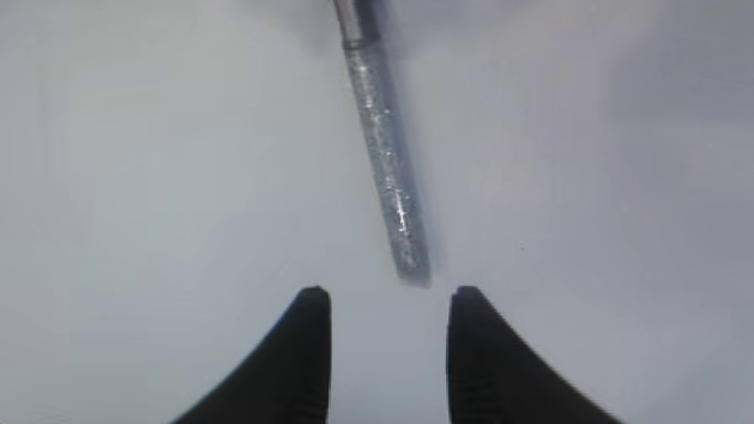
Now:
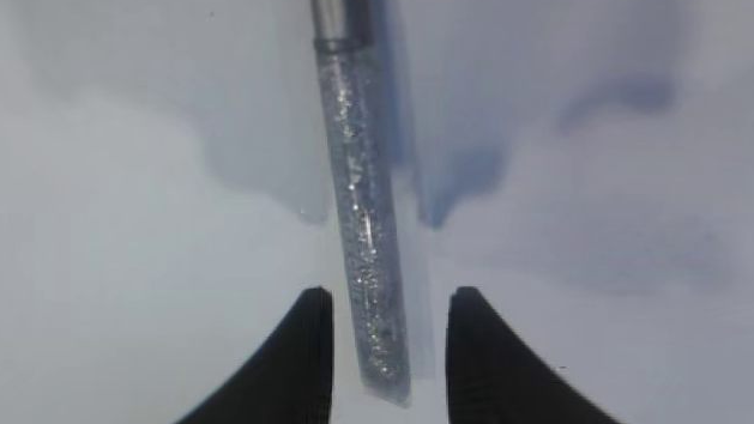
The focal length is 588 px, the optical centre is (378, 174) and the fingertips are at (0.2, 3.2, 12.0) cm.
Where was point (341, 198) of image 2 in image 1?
[370, 143]
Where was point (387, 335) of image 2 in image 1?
[410, 235]
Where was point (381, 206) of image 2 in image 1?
[398, 146]
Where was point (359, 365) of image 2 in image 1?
[392, 258]
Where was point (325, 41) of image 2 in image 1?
[349, 42]
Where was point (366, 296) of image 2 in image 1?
[395, 204]
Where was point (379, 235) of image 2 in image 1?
[400, 162]
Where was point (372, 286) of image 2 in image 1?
[398, 197]
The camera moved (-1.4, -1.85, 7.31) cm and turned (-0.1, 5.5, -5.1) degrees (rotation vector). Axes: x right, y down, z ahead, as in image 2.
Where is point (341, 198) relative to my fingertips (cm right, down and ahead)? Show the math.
In image 1: (370, 143)
Lens distortion: small
Corrected for the turn = (370, 143) rotated by (0.1, -5.5, 5.1) degrees = (316, 139)
Disparity in y = 139 - 198 = -59 px
Pixels from centre = 139 - 174 = -35 px
Depth = (focal length * move down - pixels from centre * move ahead) / disparity = (588 * (-1.85) - (-35) * 7.31) / (-59) = (-1087.8 - (-255.85)) / (-59) = -831.95 / (-59) = 14.1 cm
Right of the camera = (x - centre x) * depth / focal length = (341 - 378) * 14.1 / 588 = -0.9 cm
Down from the camera = (y - centre y) * depth / focal length = (198 - 174) * 14.1 / 588 = 0.6 cm
Offset = (right, down, depth) - fingertips = (-0.9, 0.6, 14.1) - (0.2, 3.2, 12.0) = (-1.1, -2.6, 2.1) cm
Is that point where the fingertips would close? no
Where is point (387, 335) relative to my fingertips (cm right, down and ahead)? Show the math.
In image 1: (410, 235)
Lens distortion: small
Corrected for the turn = (410, 235) rotated by (0.1, -5.5, 5.1) degrees = (348, 234)
Disparity in y = 234 - 335 = -101 px
Pixels from centre = 234 - 174 = 60 px
Depth = (focal length * move down - pixels from centre * move ahead) / disparity = (588 * (-1.85) - 60 * 7.31) / (-101) = (-1087.8 - 438.6) / (-101) = -1526.4 / (-101) = 15.1 cm
Right of the camera = (x - centre x) * depth / focal length = (387 - 378) * 15.1 / 588 = 0.2 cm
Down from the camera = (y - centre y) * depth / focal length = (335 - 174) * 15.1 / 588 = 4.1 cm
Offset = (right, down, depth) - fingertips = (0.2, 4.1, 15.1) - (0.2, 3.2, 12.0) = (0.0, 0.9, 3.1) cm
Is that point where the fingertips would close? no
